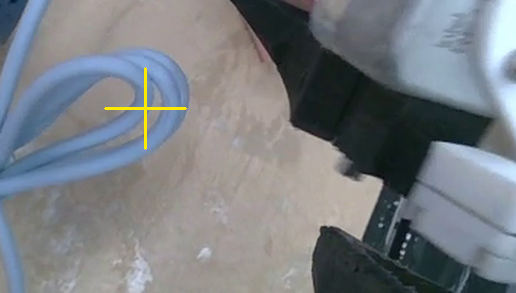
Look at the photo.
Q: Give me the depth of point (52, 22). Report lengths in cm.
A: 35.7 cm
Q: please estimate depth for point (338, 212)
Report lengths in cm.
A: 46.1 cm
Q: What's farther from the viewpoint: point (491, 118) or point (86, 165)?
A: point (86, 165)
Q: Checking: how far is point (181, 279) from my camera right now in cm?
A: 38.2 cm
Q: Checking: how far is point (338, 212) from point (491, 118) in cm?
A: 35.4 cm
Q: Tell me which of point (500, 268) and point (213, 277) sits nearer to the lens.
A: point (500, 268)
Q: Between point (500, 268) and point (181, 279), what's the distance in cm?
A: 30.4 cm
